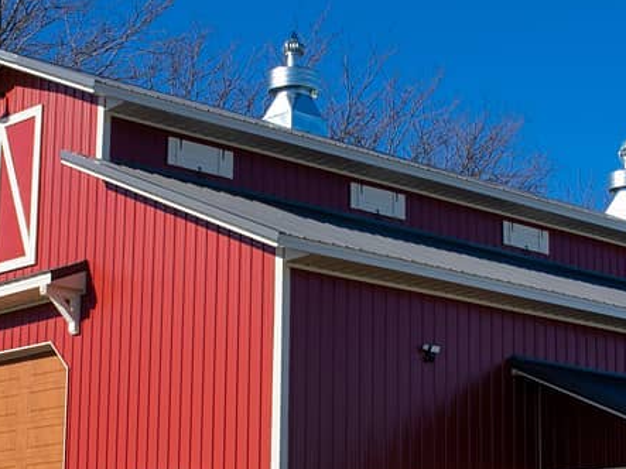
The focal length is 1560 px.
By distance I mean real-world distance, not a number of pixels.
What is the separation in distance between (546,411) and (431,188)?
4.99 meters

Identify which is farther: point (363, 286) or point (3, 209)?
point (3, 209)

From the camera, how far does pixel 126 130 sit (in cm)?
2208

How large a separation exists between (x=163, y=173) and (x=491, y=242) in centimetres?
641

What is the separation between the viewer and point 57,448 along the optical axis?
21742mm

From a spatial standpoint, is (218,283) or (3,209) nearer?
(218,283)

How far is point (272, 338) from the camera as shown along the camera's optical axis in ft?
61.3

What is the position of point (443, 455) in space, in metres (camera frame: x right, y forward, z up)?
(1.72, 20.46, -2.93)

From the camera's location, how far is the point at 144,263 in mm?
20605

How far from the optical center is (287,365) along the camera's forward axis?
1863cm

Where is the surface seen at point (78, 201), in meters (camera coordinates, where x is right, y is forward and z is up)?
(-3.27, 21.95, 0.46)

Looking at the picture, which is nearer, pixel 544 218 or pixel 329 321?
pixel 329 321

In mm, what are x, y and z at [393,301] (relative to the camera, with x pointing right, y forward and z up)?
(1049, 20205, -874)

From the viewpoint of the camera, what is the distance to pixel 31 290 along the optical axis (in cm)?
2176

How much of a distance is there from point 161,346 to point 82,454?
6.98 ft

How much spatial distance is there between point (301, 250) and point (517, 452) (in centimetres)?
507

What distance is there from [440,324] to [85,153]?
5.54 meters

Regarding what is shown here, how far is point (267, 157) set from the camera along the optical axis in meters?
23.4

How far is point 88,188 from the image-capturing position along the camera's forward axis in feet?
71.5

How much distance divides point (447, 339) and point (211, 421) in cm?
354

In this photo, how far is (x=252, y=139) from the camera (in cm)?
2315
